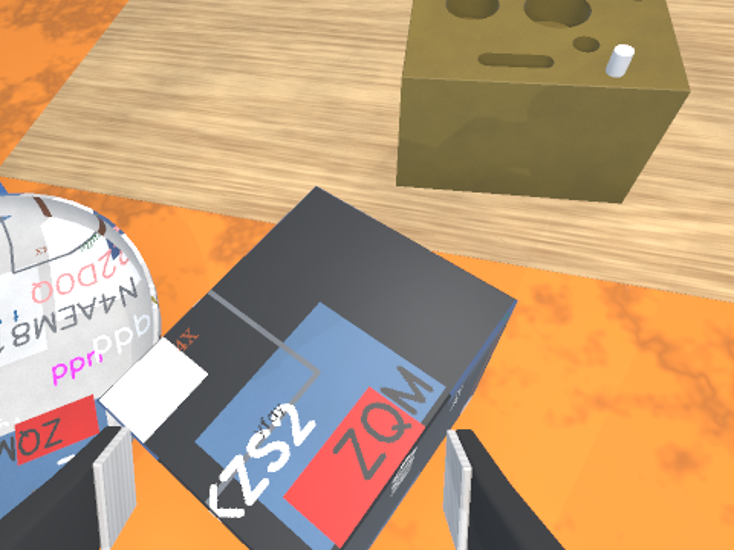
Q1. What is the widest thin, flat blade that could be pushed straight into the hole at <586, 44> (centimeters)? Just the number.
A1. 1.3

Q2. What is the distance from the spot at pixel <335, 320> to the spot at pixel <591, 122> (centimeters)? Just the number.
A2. 18.0

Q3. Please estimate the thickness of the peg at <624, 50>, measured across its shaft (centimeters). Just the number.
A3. 0.9

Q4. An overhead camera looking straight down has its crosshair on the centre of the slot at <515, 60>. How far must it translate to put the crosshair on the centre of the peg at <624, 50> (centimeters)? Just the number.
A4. 4.5

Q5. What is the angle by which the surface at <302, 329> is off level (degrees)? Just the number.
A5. 0

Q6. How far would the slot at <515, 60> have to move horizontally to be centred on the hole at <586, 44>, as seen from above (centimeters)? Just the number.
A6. 3.7

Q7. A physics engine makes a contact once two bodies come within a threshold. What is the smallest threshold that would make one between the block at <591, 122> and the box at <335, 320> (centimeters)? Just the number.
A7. 9.1

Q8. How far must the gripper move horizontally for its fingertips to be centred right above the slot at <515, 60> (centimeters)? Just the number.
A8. 22.1

